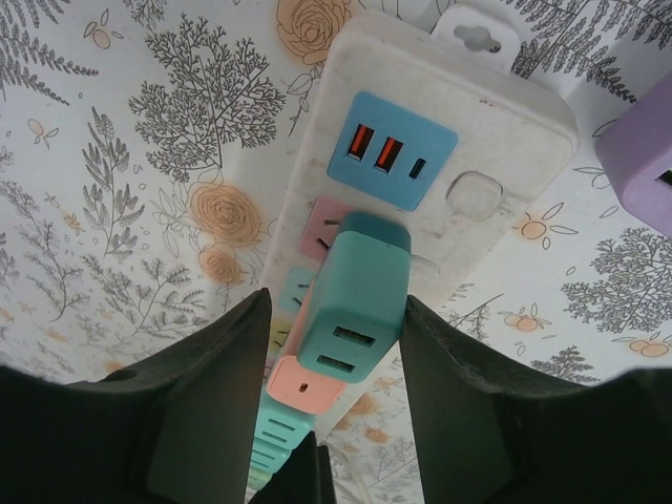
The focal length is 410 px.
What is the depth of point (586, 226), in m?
0.166
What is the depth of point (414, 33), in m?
0.120
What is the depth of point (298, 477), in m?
0.269
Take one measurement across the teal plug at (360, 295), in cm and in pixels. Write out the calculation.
True size ≈ 5.8 cm
Edge pixels: (341, 379), (378, 218)
Apparent size = √((378 - 341)² + (379 - 218)²) = 165 px
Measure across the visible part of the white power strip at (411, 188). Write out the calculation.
True size ≈ 7.6 cm
Edge pixels: (298, 154), (514, 220)
Apparent size = √((514 - 298)² + (220 - 154)²) = 226 px
